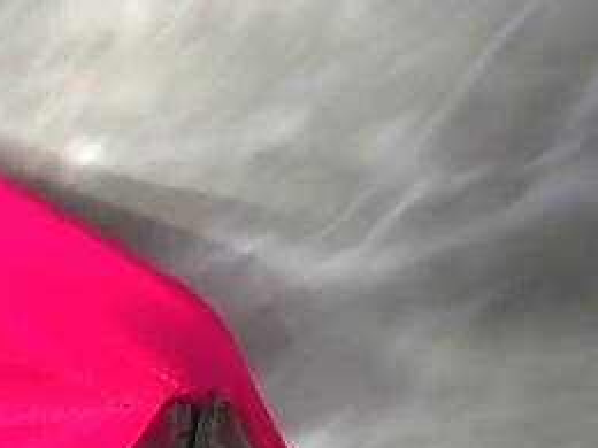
Tell me whether the spot at pixel (277, 407) is closer to the camera than the spot at pixel (251, 118). Write 1 for yes and 0 for no. -> 0
How far apart, point to point, are the spot at pixel (270, 53) and the spot at pixel (327, 194), in inches? -> 1
depth of the spot at pixel (54, 201)
Report lengths in inches. -> 6
depth from camera for the spot at pixel (468, 106)
Report lengths in inches. -> 6
